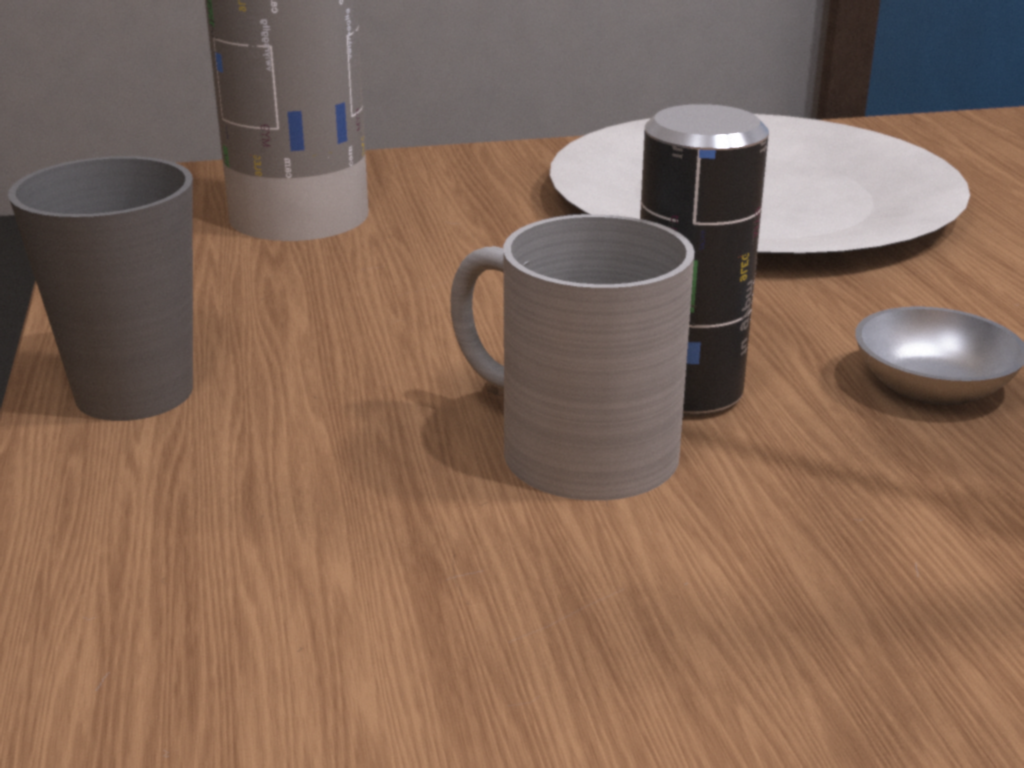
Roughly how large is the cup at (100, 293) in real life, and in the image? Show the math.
Physical size ≈ 12.1 cm
Opposite edges: (100, 157), (100, 418)
Size in the image = 418 − 157 = 261 px
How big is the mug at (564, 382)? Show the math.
Physical size ≈ 12.0 cm
Opposite edges: (556, 495), (576, 215)
Size in the image = √((576 − 556)² + (495 − 215)²) = 281 px
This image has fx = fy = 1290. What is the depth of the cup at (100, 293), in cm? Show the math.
Depth = focal length × physical size ÷ size in the image = 1290 × 12.1 ÷ 261 = 59.8 cm
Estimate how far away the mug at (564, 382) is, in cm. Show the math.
Depth = focal length × physical size ÷ size in the image = 1290 × 12.0 ÷ 281 = 55.1 cm
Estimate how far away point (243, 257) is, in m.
0.77
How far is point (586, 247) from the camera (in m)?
0.56
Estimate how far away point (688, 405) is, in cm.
59.2
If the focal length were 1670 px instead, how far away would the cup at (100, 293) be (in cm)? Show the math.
Depth = focal length × physical size ÷ size in the image = 1670 × 12.1 ÷ 261 = 77.4 cm
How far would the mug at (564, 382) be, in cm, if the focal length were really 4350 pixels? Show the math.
Depth = focal length × physical size ÷ size in the image = 4350 × 12.0 ÷ 281 = 185.8 cm
